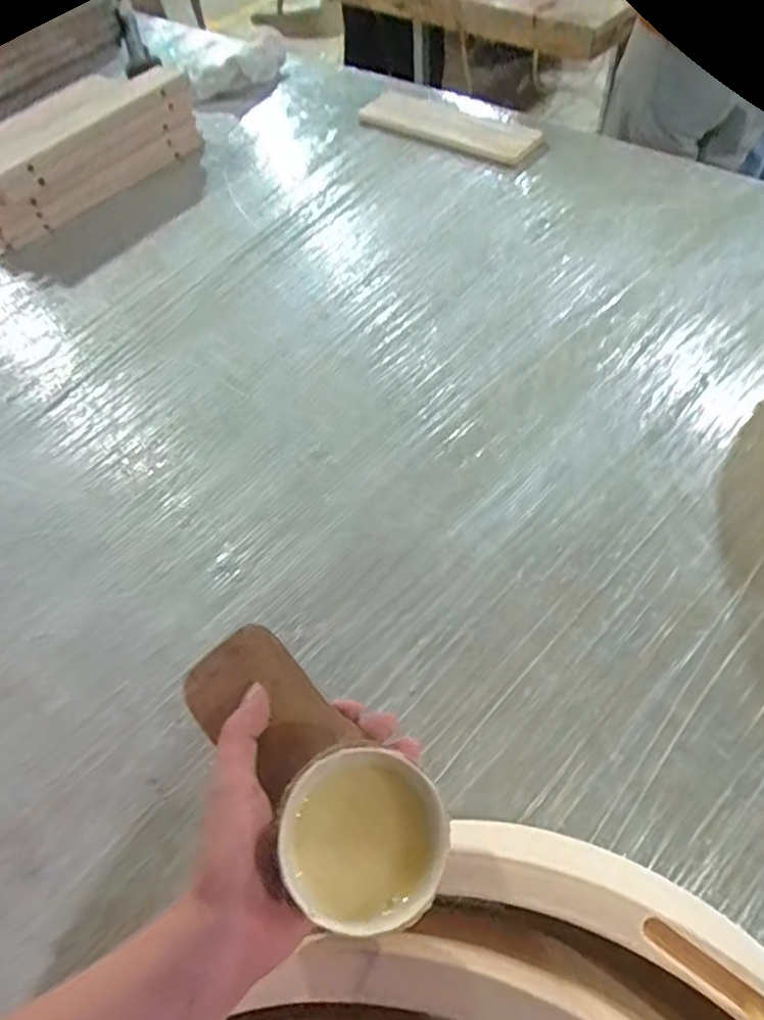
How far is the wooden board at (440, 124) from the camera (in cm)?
98.1
